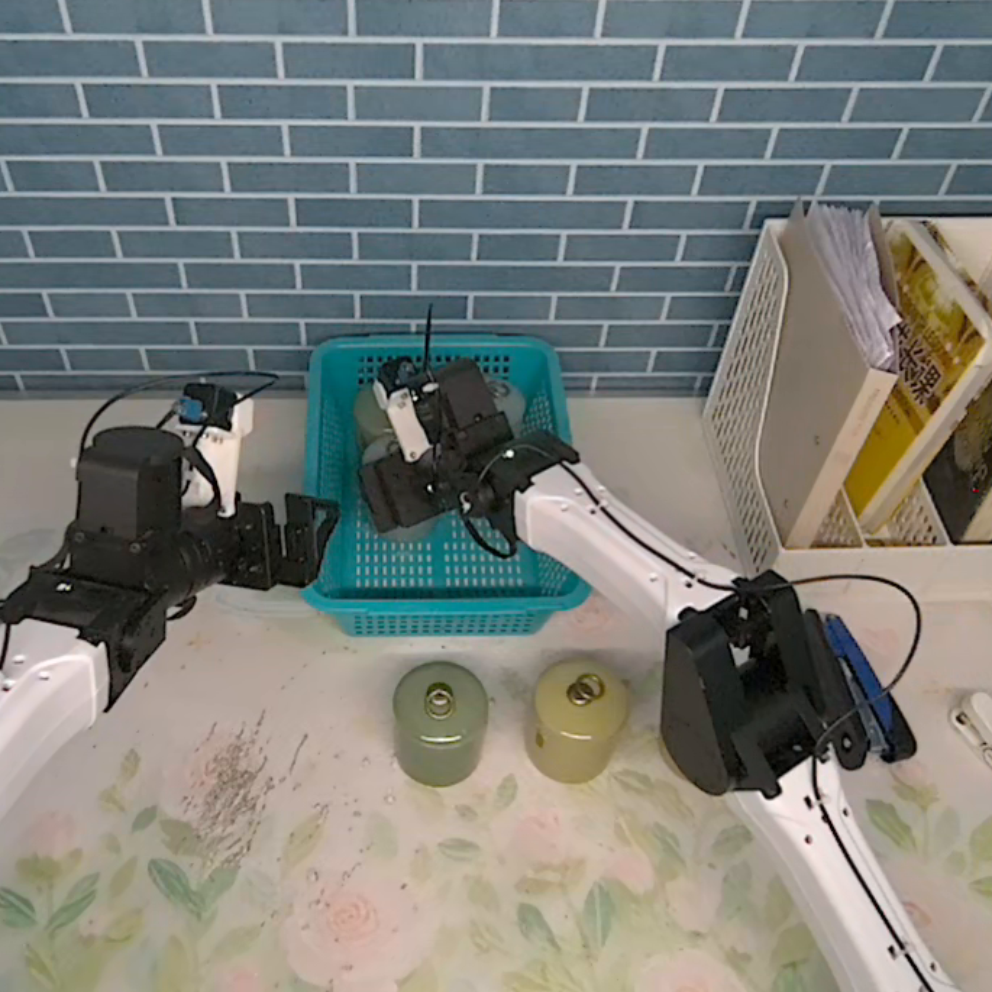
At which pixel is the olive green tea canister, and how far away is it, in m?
(574, 733), 0.887 m
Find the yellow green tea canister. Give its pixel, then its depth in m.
(439, 704), 0.884 m
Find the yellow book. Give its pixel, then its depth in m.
(949, 339), 0.945 m
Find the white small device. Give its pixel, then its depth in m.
(981, 720), 0.944 m
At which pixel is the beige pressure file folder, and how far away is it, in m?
(823, 383), 0.834 m
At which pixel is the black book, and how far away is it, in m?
(988, 461), 1.003 m
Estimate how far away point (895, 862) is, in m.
0.897
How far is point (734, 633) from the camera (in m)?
0.714
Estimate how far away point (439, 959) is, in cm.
84.2
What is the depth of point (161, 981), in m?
0.832
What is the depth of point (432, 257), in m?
1.121
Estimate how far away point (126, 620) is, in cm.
62.6
